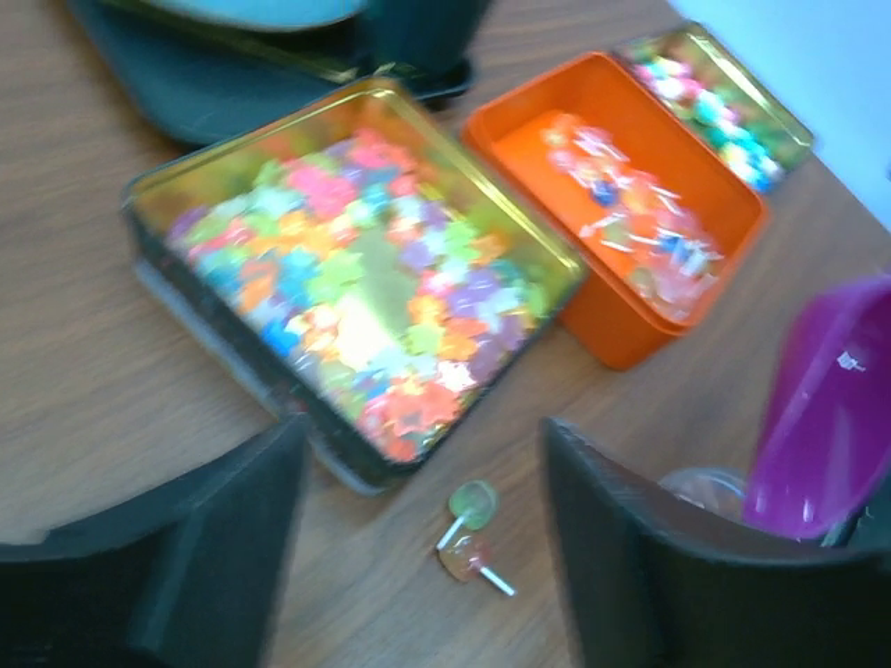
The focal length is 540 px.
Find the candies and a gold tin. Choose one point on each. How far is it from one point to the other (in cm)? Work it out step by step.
Candies: pixel (364, 279), depth ≈ 29.8 cm
Gold tin: pixel (781, 125), depth ≈ 52.4 cm
Offset in the image plane ≈ 40.9 cm
Depth offset = 52.4 - 29.8 = 22.6 cm
Distance = sqrt(offset in the image plane^2 + depth offset^2) = sqrt(40.9^2 + 22.6^2) = 46.7 cm
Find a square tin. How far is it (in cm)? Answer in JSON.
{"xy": [167, 188], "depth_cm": 24.3}
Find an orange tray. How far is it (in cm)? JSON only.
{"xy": [508, 131], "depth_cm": 41.3}
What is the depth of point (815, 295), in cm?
48.4
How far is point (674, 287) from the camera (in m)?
0.39
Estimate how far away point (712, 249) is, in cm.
43.1
